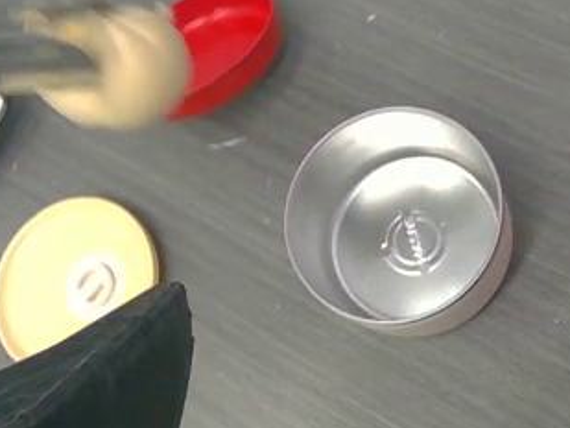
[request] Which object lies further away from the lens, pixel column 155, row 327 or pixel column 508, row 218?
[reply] Pixel column 508, row 218.
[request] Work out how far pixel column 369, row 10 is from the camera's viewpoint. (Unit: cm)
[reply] 51.5 cm.
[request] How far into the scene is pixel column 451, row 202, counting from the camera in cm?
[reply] 45.5 cm.
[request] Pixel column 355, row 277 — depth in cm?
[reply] 46.8 cm.
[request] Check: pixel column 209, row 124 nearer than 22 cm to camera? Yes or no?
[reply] No.
